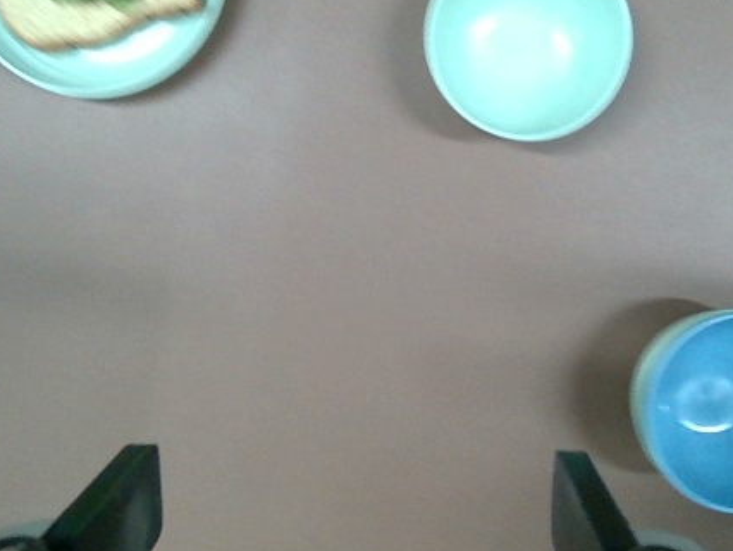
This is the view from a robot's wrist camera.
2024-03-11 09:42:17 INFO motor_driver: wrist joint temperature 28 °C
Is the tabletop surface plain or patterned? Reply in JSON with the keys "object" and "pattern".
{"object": "tabletop", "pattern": "plain"}
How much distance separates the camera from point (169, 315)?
52.3 cm
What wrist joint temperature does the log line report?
28 °C
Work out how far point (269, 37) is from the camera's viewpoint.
48.8 cm
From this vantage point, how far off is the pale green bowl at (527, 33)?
46.1 cm
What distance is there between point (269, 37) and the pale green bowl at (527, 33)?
18.9 cm
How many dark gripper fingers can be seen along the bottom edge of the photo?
There are two dark gripper fingers visible.
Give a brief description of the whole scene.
Looking down on a plain greyish-brown surface, a plate holding what looks like a slice of bread is partly in view at the top left. A pale aqua bowl sits at the top right, and a blue bowl that seems to be stacked in a paler one is at the right edge. Two dark gripper fingers reach in from the bottom.
